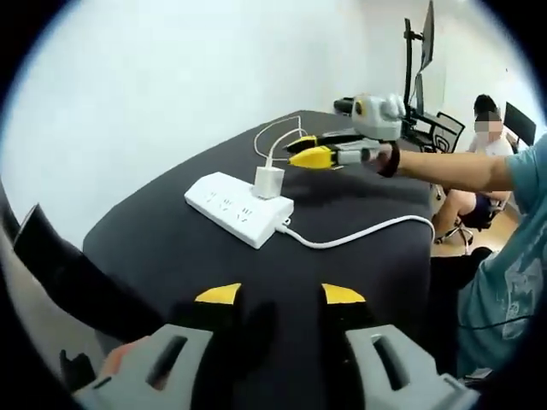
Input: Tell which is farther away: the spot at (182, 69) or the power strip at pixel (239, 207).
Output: In terms of distance to the camera, between the spot at (182, 69) and the power strip at pixel (239, 207) the larger belongs to the spot at (182, 69).
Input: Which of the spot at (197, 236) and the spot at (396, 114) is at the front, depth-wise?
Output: Of the spot at (396, 114) and the spot at (197, 236), the one nearer the lens is the spot at (396, 114).
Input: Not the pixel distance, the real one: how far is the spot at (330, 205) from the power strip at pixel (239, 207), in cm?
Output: The actual distance between the spot at (330, 205) and the power strip at pixel (239, 207) is close to 16.2 centimeters.
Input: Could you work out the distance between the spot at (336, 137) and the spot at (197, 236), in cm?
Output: The estimated distance from the spot at (197, 236) to the spot at (336, 137) is 29.5 centimeters.
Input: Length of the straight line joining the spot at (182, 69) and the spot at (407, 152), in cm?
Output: The straight-line distance between the spot at (182, 69) and the spot at (407, 152) is 62.1 centimeters.
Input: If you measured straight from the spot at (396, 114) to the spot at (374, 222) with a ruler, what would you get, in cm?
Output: A straight line from the spot at (396, 114) to the spot at (374, 222) would be 18.3 centimeters long.
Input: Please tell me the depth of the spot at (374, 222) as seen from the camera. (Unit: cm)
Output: The distance between the lens and the spot at (374, 222) is 28.3 centimeters.
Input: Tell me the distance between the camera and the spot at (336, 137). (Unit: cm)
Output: From where the picture was taken, the spot at (336, 137) is about 28.7 centimeters away.
